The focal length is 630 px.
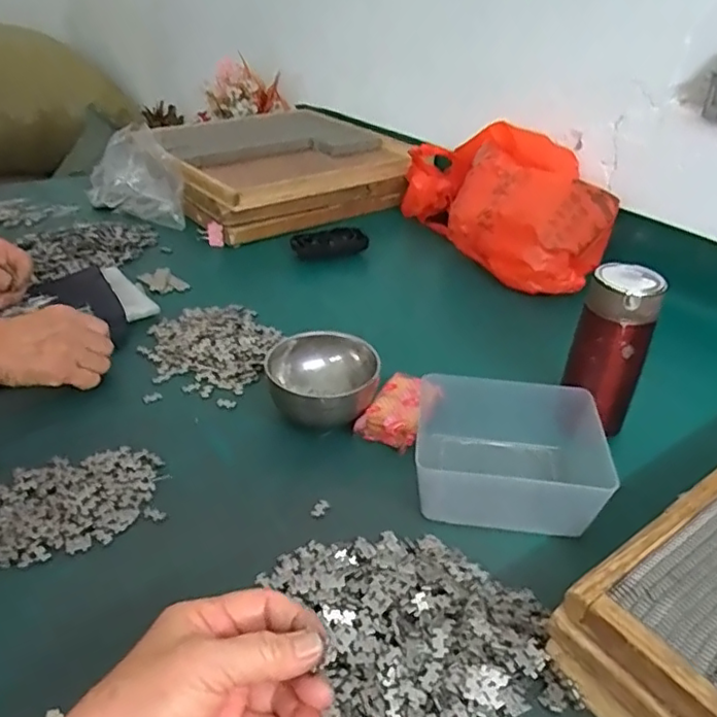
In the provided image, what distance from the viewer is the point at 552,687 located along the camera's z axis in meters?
0.401

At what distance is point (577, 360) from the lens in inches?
23.09

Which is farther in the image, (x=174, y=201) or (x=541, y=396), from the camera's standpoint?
(x=174, y=201)

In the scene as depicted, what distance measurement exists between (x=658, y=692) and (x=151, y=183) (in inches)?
39.20

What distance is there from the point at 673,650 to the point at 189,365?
0.515 meters

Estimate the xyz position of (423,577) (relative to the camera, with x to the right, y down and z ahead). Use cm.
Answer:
(4.7, 15.8, 45.6)

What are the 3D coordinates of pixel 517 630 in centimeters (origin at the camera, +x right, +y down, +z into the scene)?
(10.7, 18.2, 42.4)

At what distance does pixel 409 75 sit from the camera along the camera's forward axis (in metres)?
1.430

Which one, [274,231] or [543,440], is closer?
[543,440]

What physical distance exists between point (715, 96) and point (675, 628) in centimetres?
63.1

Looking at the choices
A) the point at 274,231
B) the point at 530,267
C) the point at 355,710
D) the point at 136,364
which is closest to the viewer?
the point at 355,710

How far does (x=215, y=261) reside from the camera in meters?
0.947

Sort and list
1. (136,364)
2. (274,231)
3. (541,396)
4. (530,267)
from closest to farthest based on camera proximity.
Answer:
(541,396), (136,364), (530,267), (274,231)

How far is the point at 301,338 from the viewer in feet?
2.104

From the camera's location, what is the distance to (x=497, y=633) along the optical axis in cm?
42.0

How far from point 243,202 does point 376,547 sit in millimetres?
600

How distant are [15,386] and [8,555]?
0.188 metres

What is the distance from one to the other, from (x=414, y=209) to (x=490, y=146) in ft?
0.524

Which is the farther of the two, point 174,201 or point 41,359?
point 174,201

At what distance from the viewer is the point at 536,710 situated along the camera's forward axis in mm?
393

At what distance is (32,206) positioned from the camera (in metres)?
1.065

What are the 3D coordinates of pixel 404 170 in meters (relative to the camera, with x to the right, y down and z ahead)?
(0.080, -0.328, 1.105)

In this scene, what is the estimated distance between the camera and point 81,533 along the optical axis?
0.495 metres
